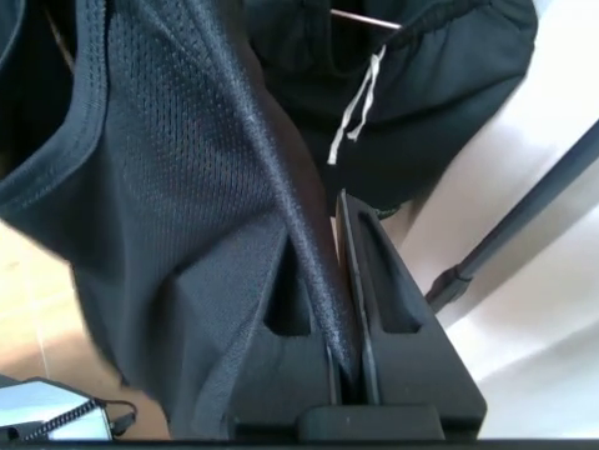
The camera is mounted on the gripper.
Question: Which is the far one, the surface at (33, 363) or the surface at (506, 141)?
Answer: The surface at (33, 363)

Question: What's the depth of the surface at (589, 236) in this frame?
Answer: ~52.4 cm

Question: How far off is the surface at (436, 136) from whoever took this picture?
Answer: ~61.3 cm

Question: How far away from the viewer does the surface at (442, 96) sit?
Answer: ~54.3 cm

